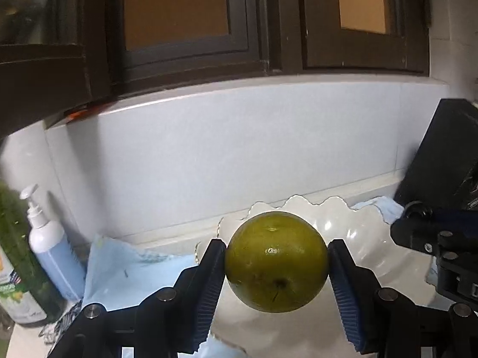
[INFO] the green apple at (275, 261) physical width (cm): 4.5
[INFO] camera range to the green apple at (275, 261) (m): 0.099
